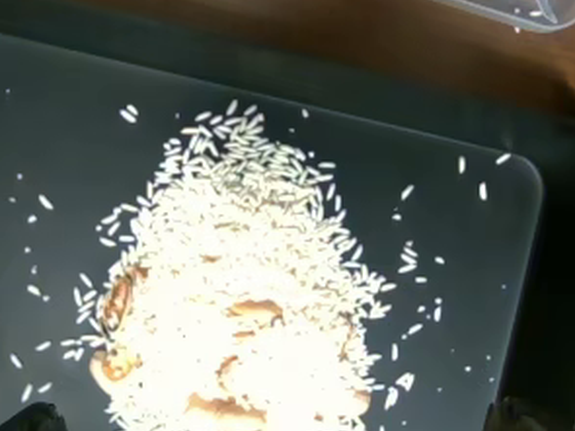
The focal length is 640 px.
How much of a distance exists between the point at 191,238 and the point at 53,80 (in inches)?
3.10

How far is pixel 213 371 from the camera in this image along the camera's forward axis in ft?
0.790

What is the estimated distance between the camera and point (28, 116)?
0.234 metres

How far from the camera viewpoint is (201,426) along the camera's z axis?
0.794 feet

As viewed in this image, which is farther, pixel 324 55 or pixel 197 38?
pixel 324 55

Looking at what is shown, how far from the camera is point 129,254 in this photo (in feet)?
0.781

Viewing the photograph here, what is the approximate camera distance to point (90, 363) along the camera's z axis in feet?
0.783

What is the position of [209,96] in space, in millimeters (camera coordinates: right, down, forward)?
(-30, -45, 239)

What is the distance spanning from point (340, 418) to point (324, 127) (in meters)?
0.113

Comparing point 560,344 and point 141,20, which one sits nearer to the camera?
point 141,20

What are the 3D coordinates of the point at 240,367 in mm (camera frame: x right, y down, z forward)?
(-18, 58, 241)

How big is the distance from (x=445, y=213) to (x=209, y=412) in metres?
0.119

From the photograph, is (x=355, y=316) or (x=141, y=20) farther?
(x=355, y=316)

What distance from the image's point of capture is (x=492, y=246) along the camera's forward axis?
25.2cm

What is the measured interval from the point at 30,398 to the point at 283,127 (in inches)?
5.55

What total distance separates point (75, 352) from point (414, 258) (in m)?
0.135

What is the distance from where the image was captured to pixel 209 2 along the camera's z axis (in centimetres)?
24.0

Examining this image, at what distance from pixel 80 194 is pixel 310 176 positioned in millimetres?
87

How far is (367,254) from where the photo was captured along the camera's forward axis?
0.809ft

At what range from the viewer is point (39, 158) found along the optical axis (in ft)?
0.771

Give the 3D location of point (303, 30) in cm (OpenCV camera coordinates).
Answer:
(0.6, -7.1, 24.3)
